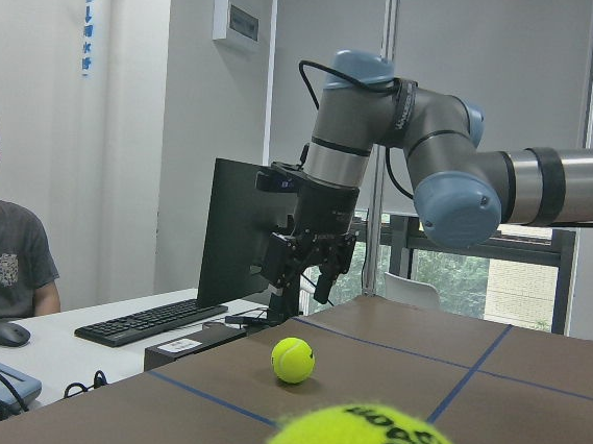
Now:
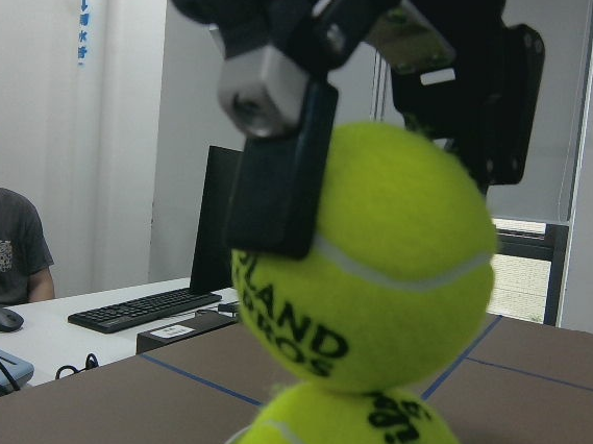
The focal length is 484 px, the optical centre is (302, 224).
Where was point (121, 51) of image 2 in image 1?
[125, 62]
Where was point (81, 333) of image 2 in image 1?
[88, 347]
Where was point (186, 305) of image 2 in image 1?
[192, 317]
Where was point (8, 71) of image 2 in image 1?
[13, 83]
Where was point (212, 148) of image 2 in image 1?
[218, 161]
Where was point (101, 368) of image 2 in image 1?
[110, 386]
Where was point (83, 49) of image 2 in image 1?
[87, 60]
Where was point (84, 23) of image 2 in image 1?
[88, 34]
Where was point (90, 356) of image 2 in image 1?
[98, 373]
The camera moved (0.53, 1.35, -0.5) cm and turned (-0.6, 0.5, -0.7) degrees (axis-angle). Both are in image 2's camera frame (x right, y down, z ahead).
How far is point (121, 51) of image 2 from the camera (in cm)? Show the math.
Same point in image 1: (125, 62)
Lens distortion: small
Corrected for the turn = (125, 62) rotated by (0.6, -0.5, 0.7) degrees = (122, 54)
Disparity in y = 54 - 51 = 3 px, too small to triangulate
Depth by eye ≈ 238.4 cm
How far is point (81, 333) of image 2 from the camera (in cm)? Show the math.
Same point in image 1: (88, 347)
Lens distortion: small
Corrected for the turn = (88, 347) rotated by (0.6, -0.5, 0.7) degrees = (82, 339)
Disparity in y = 339 - 333 = 6 px, too small to triangulate
Depth by eye ≈ 110.8 cm
